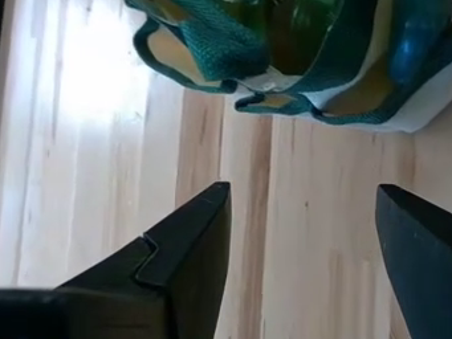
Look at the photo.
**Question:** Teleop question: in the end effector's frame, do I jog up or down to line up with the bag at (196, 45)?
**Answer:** up

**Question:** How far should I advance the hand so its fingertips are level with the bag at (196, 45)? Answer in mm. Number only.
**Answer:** 47

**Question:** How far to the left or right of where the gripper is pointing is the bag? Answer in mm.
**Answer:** left: 32

